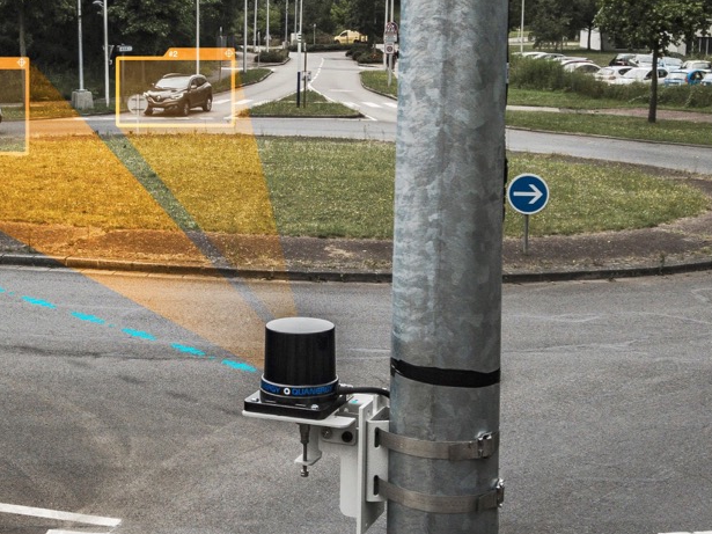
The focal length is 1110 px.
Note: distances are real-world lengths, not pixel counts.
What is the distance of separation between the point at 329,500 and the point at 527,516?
144 cm

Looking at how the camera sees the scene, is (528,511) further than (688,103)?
No

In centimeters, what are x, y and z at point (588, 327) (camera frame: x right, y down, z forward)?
(277, 69, 1374)

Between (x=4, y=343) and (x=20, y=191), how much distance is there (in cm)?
1175

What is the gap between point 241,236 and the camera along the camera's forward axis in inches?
718

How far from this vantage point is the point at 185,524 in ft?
26.1

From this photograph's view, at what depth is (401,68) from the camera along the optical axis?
277 centimetres

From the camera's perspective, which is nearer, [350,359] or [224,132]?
[350,359]

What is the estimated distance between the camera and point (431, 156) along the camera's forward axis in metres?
2.69

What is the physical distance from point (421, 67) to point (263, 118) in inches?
1737

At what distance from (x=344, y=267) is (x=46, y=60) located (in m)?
46.6

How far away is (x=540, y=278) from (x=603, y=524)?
8245 millimetres

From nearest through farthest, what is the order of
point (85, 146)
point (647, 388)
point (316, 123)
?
1. point (647, 388)
2. point (85, 146)
3. point (316, 123)

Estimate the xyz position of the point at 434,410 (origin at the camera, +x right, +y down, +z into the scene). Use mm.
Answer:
(189, 347, 2793)

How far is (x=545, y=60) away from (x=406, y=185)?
58957mm

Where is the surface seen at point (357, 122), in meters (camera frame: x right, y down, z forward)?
(0.02, -5.84, 44.37)

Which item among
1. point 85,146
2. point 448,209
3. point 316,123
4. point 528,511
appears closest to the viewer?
point 448,209

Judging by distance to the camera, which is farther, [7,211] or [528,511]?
[7,211]

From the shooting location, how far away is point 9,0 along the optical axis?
5372cm

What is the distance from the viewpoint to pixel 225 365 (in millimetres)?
11676

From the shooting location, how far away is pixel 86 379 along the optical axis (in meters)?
11.0

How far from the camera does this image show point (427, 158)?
2.70 m

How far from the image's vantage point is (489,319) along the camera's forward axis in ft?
9.17
